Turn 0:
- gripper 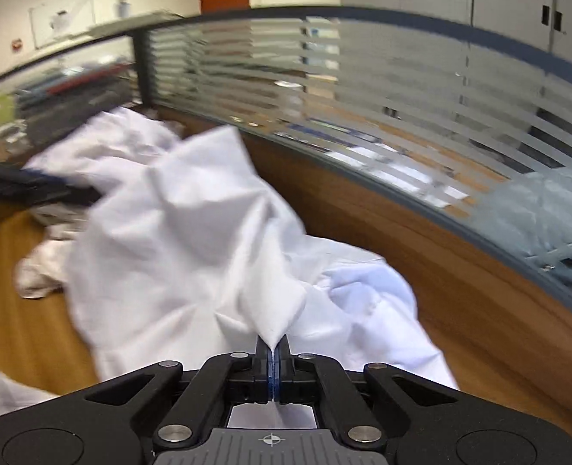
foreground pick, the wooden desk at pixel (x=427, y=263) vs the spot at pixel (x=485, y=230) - The spot at pixel (x=485, y=230)
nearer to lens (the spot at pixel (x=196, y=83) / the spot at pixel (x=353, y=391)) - The spot at pixel (x=353, y=391)
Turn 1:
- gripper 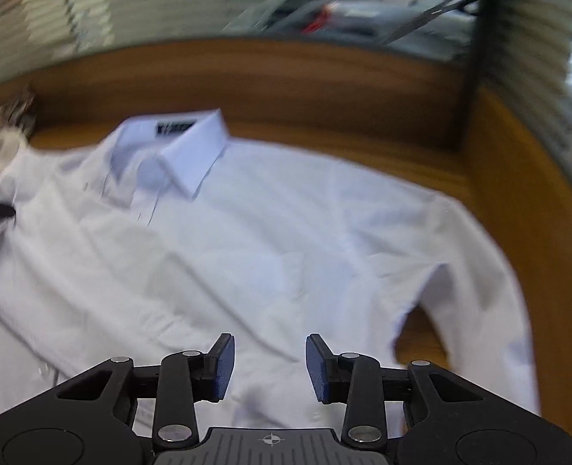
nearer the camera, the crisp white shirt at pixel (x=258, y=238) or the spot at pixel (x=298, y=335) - The spot at pixel (x=298, y=335)
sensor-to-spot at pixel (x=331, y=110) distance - 46.0 centimeters
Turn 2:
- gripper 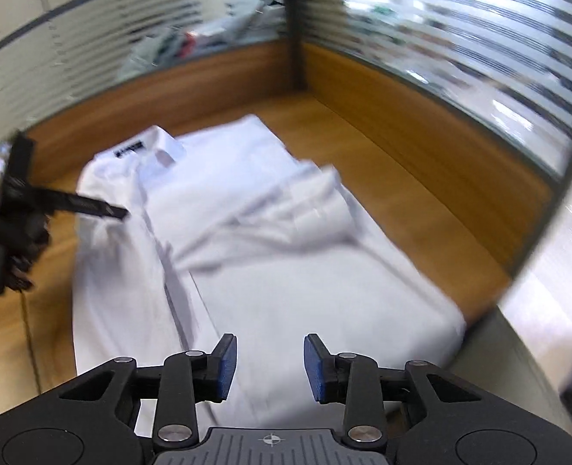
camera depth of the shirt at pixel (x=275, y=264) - 34.2 centimeters
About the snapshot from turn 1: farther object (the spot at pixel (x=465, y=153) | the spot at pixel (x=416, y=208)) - The spot at pixel (x=465, y=153)
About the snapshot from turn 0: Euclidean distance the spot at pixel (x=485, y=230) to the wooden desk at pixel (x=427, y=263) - 9.0 centimeters
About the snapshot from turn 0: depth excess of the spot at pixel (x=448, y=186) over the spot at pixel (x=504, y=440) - 28.7 centimeters
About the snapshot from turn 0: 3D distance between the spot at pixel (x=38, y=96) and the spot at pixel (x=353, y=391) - 89.1 centimeters
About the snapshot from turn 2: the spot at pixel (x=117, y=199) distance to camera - 43.8 centimeters
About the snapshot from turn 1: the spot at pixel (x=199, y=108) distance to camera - 49.2 centimeters
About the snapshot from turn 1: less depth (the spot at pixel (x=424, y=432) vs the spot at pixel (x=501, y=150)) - The spot at pixel (x=424, y=432)
